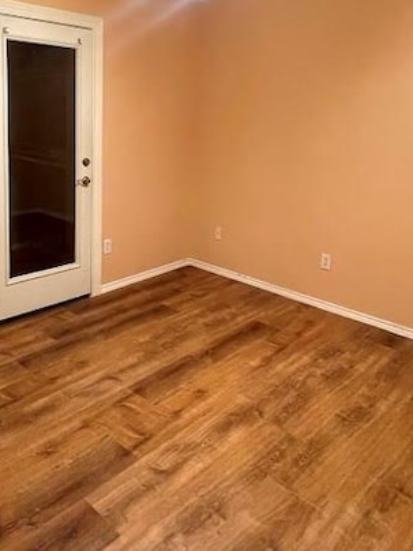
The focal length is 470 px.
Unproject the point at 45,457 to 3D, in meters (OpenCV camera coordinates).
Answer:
(-0.69, 0.73, 2.15)

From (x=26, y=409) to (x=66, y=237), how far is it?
138 centimetres

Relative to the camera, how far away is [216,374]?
2821 millimetres

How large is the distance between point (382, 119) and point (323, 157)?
0.49 m

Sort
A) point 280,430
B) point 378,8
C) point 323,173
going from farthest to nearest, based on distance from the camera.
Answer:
1. point 323,173
2. point 378,8
3. point 280,430

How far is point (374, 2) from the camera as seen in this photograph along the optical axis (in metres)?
2.91

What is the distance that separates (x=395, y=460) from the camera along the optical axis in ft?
7.63

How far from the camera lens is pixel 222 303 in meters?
3.73

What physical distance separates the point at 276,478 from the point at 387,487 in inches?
17.1

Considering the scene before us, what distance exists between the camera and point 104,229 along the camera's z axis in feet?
11.9

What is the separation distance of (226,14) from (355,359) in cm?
276

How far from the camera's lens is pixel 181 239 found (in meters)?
4.39

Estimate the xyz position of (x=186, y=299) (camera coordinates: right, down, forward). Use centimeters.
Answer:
(-17, 14, 376)

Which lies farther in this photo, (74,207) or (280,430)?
(74,207)

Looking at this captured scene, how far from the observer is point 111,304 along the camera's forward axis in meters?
3.60

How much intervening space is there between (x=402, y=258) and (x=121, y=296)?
2022mm

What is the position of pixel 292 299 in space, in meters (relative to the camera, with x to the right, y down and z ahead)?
(0.65, 0.14, 3.88)

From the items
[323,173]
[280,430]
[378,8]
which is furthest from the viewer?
[323,173]

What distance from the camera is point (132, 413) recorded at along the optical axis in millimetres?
2455

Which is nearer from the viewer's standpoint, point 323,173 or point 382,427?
point 382,427

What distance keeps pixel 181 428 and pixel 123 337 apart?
2.97 ft

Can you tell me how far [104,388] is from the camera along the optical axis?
2629 mm

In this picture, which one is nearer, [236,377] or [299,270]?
[236,377]
